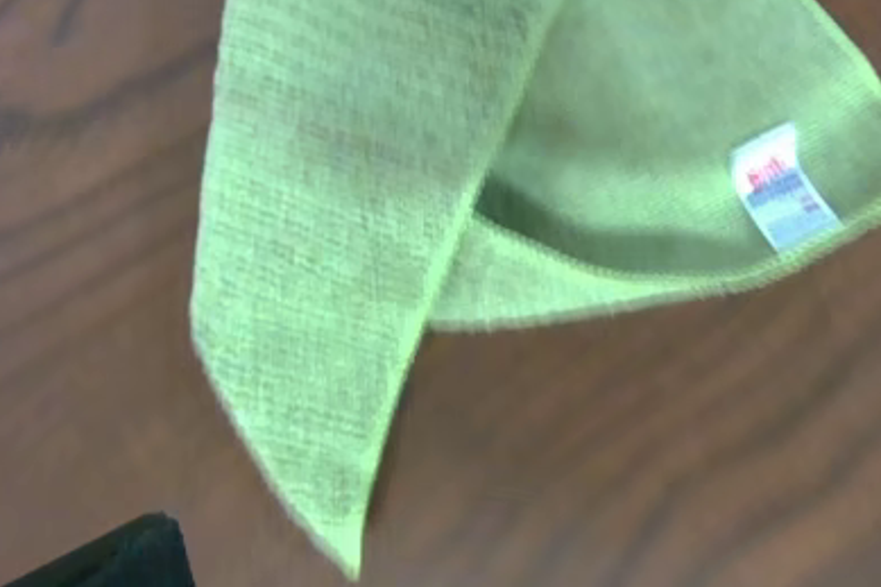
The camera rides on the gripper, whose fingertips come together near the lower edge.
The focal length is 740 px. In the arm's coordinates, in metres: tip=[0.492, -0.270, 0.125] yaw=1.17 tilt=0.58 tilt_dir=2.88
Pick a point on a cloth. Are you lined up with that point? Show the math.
Cloth: pixel (508, 64)
Where the gripper would land: (573, 482)
Offset right in the picture ~ -0.018 m
Offset up in the picture ~ 0.119 m
Picture right, in the arm's axes = (cos(yaw), sin(yaw)) = (cos(1.17), sin(1.17)) = (0.390, 0.921)
Picture up, in the arm's axes = (-sin(yaw), cos(yaw)) = (-0.921, 0.390)
Move = offset right * picture right + offset up * picture up = -0.018 * (0.390, 0.921) + 0.119 * (-0.921, 0.390) = (-0.117, 0.030) m
Target = tip + move = (0.492, -0.270) + (-0.117, 0.030) = (0.375, -0.240) m
Length of the move = sqrt((-0.117)**2 + 0.030**2) = 0.121 m
Lined up (within 0.02 m)? 0.121 >= 0.02, so no
